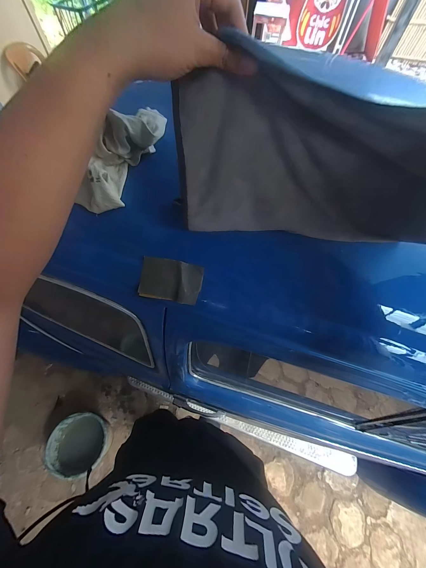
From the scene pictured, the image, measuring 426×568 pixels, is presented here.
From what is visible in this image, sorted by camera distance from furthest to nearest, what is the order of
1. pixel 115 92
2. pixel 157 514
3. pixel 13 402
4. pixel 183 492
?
pixel 13 402 > pixel 183 492 > pixel 157 514 > pixel 115 92

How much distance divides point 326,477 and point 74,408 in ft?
5.026

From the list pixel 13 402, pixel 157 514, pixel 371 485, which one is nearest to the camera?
pixel 157 514

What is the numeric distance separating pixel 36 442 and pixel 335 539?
178.4 cm

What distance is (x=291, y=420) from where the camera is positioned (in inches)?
26.38

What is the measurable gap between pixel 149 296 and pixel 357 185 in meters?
0.348

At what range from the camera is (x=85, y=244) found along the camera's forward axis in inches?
14.91

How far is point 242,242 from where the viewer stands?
0.381 metres

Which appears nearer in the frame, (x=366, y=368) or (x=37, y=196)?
(x=37, y=196)

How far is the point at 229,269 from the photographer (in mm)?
386

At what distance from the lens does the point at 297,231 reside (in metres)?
0.338

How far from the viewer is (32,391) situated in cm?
140.7

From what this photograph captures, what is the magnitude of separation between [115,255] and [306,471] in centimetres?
154.2

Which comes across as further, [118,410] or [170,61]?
[118,410]

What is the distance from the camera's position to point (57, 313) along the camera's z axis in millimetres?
1527

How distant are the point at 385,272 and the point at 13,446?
2034 millimetres

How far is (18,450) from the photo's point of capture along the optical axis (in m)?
1.315

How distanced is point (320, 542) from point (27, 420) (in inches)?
70.07

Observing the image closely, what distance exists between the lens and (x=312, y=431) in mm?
674

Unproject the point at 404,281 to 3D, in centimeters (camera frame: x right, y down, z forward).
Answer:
(30.1, -0.4, 34.7)

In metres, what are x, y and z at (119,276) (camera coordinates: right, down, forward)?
(-0.184, -0.015, 0.433)

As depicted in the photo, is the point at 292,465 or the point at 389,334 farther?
the point at 292,465

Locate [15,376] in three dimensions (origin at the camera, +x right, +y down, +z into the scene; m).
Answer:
(-1.180, 0.554, 1.318)
